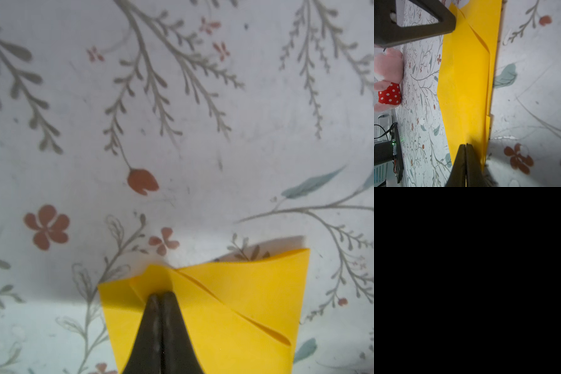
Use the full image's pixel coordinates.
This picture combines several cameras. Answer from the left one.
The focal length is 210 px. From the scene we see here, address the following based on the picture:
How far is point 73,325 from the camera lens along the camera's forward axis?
0.294 feet

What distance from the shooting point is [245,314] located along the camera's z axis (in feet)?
0.359

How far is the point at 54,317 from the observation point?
0.086 meters

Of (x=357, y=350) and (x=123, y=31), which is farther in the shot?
(x=357, y=350)

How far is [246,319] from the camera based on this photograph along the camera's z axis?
4.36 inches

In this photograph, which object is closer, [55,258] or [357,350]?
[55,258]

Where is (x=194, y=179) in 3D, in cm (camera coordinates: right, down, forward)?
(0.2, -0.3, 8.2)

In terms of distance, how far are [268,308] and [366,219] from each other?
0.061 meters

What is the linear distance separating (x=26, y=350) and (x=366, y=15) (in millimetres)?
183

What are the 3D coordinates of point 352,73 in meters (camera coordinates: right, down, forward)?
(0.061, -0.039, 0.085)

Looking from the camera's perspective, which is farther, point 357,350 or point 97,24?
point 357,350

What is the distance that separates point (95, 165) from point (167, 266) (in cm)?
5.0

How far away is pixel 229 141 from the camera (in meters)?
0.081

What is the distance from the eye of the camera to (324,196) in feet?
0.327

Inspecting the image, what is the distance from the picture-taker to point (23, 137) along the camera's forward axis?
6.3 centimetres

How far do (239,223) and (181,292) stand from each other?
0.130 feet

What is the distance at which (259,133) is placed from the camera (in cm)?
8.3
